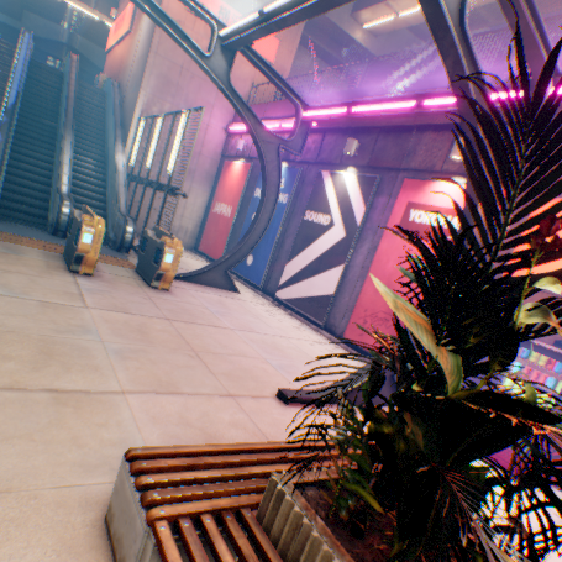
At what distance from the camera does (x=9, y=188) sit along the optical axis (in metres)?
13.3

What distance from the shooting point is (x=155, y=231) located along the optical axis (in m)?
11.1

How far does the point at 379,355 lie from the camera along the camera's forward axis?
2430 mm

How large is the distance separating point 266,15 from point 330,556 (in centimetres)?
1036

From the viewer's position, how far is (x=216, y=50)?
10.8 meters

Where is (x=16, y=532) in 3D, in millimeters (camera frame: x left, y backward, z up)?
(1736, -2411, -1655)

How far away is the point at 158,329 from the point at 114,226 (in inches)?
334

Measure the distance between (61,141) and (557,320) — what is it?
1741 centimetres

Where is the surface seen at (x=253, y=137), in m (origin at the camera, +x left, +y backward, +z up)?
(0.84, -12.07, 4.21)

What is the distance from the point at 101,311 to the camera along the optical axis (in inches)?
276

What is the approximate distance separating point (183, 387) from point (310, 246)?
801 centimetres

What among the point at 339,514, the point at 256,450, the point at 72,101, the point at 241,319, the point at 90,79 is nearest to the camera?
the point at 339,514

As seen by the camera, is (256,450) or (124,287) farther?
(124,287)

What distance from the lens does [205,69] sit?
35.2ft

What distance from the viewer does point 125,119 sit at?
18.4 metres

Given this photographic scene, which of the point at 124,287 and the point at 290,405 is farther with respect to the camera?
the point at 124,287

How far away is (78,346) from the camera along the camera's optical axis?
534 cm

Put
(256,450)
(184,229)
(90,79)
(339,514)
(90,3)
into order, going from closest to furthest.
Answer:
1. (339,514)
2. (256,450)
3. (184,229)
4. (90,3)
5. (90,79)

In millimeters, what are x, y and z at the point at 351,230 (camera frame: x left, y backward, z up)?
(-1932, -11238, 1365)

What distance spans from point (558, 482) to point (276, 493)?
1.49 metres

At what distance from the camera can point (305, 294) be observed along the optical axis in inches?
480

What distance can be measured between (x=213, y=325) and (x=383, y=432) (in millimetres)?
6996
